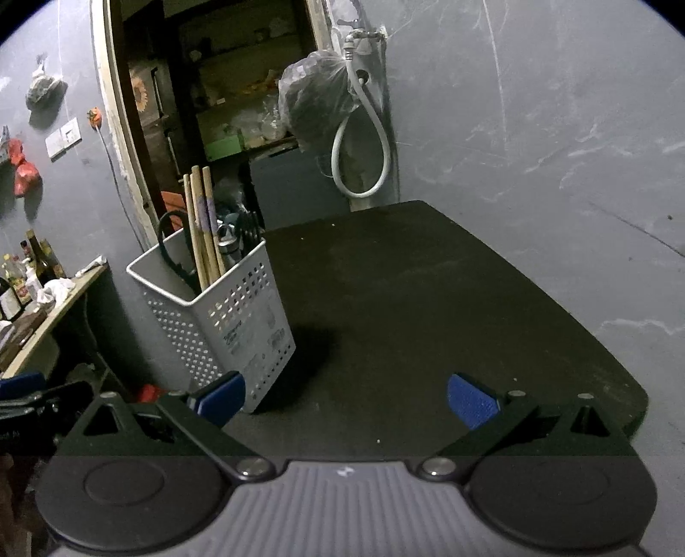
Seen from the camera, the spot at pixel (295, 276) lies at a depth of 21.3 inches.
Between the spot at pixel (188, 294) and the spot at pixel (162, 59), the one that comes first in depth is the spot at pixel (188, 294).
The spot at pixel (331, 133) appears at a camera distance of 31.2 inches.
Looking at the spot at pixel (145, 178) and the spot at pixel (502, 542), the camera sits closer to the spot at pixel (502, 542).
